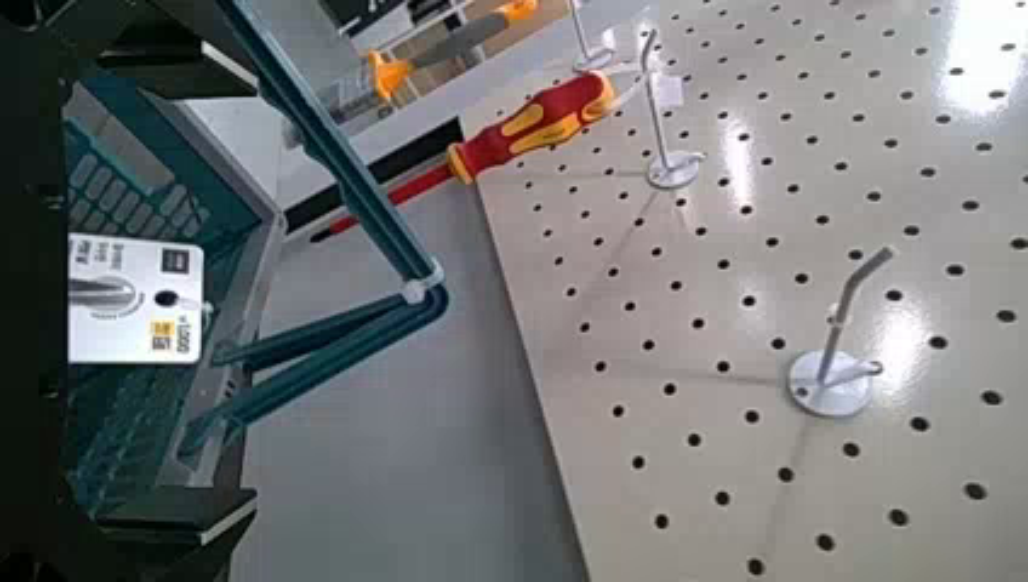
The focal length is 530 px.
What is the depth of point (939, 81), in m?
0.308
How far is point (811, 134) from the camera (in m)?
0.324
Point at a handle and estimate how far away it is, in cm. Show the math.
Position in the image: (568, 105)
Opposite edges: (449, 162), (611, 91)
Apparent size = √((611 − 449)² + (162 − 91)²) = 177 px
True size ≈ 9.7 cm
Distance from the camera = focal length × true size / apparent size = 530 × 9.7 / 177 = 29.0 cm
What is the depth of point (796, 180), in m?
0.309
